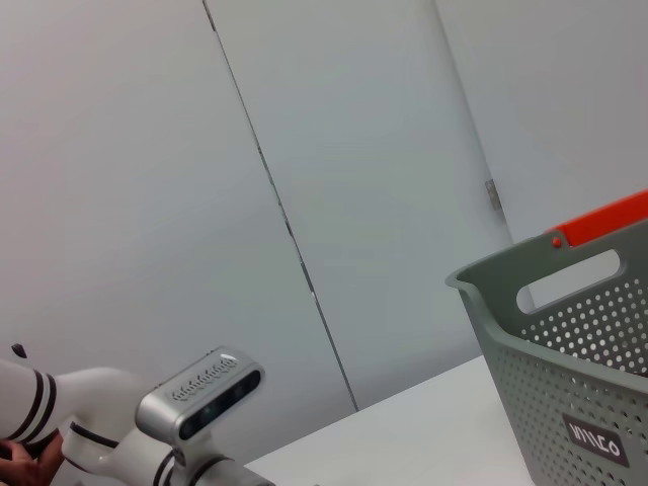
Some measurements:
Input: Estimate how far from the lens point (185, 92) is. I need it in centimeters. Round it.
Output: From the viewpoint of this photo, point (185, 92) is 84 cm away.
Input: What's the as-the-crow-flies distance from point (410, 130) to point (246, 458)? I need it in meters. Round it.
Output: From point (410, 130) to point (246, 458) it is 0.53 m.
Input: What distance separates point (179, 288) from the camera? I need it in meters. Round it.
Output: In this image, the depth of point (179, 288) is roughly 0.87 m.
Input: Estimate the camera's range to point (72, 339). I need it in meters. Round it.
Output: Relative to the camera, point (72, 339) sits at a depth of 0.87 m.
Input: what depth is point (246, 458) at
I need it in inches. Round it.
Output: From the viewpoint of this photo, point (246, 458) is 35 in away.
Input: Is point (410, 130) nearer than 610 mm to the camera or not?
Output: No
